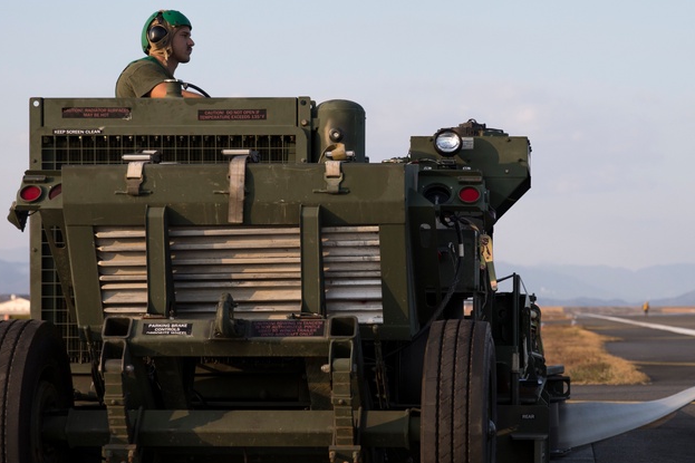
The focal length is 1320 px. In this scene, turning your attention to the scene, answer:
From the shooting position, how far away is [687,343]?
41.7 metres

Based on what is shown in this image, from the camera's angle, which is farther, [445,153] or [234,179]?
[445,153]

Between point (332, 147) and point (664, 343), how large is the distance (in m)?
36.6

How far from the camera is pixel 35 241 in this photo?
781 cm

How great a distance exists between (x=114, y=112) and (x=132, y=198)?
132 centimetres

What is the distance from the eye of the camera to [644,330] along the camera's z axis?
197 ft

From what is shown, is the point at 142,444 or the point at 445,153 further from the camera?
the point at 445,153

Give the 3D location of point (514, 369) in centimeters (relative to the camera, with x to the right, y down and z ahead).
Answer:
(101, 84, 794)

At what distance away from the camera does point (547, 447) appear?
7.58m

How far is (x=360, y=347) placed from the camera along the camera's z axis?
6.85 m

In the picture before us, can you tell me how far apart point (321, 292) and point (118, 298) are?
3.67ft

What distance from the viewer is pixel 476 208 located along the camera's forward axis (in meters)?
7.51

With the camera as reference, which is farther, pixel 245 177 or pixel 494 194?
pixel 494 194

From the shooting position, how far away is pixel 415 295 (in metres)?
7.35

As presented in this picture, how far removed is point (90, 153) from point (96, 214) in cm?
122

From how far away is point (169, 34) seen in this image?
917 cm

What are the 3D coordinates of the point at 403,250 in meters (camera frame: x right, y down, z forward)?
(0.29, 0.10, 6.95)

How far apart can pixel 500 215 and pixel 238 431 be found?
3100 millimetres

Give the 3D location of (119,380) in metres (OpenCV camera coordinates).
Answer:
(-1.18, 0.78, 6.85)

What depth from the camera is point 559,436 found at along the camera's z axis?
1008cm

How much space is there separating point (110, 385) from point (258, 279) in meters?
0.95
